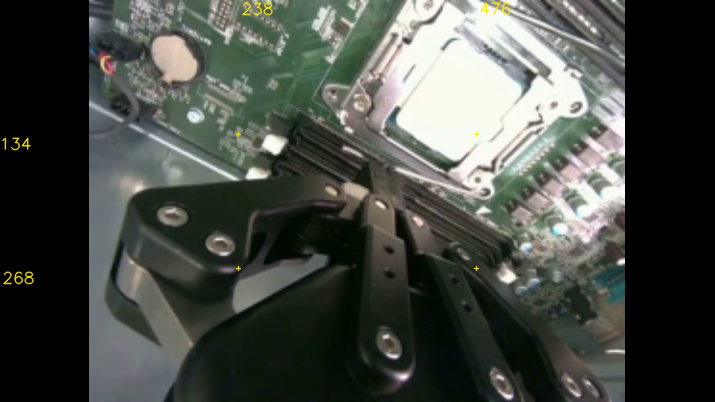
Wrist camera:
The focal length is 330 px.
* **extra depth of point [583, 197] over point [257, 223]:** 87 millimetres
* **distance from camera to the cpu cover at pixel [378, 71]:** 139 millimetres
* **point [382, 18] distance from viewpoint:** 133 millimetres
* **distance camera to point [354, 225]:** 111 millimetres
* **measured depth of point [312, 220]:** 105 millimetres
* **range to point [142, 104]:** 159 millimetres
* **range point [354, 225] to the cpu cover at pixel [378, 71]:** 69 millimetres
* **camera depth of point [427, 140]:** 153 millimetres
